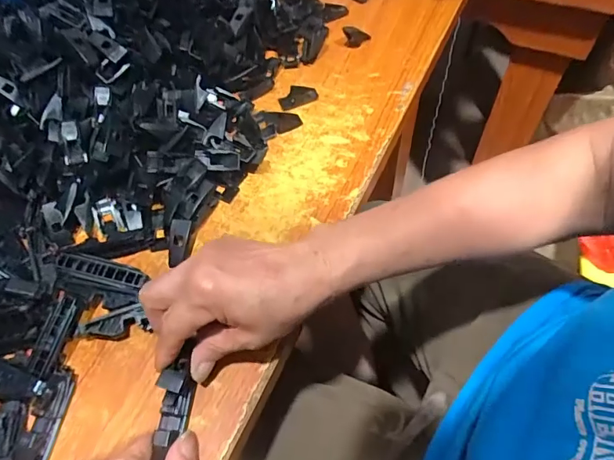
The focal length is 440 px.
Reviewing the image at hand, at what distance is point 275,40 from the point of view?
20.23 inches

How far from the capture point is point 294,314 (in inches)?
11.09

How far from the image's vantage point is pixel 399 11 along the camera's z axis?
0.539 meters

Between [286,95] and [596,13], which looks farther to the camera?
[596,13]

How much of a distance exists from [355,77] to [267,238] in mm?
221

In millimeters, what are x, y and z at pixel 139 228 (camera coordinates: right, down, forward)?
(-148, -2, 390)

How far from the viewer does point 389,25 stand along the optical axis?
0.524 meters

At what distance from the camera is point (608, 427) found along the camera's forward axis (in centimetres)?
22.6

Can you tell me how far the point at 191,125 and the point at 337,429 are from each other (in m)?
0.318

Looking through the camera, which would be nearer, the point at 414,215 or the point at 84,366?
the point at 414,215

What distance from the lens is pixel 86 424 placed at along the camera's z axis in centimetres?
31.7

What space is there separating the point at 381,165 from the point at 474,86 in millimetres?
1234

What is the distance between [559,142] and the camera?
0.316m

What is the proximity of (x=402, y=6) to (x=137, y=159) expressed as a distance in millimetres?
370

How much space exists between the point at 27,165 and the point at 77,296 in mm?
134

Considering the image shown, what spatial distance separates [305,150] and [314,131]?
2.5 cm

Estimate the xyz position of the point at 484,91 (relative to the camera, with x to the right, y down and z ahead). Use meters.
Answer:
(0.601, -0.471, 1.498)

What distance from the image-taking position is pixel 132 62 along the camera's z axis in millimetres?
430

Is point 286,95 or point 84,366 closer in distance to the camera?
point 84,366

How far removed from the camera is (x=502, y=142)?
0.900 m

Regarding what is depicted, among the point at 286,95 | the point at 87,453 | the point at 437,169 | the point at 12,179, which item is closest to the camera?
the point at 87,453

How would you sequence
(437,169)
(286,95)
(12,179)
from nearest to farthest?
(12,179), (286,95), (437,169)

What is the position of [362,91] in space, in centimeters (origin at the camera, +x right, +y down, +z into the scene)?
(6.1, -15.1, 47.9)
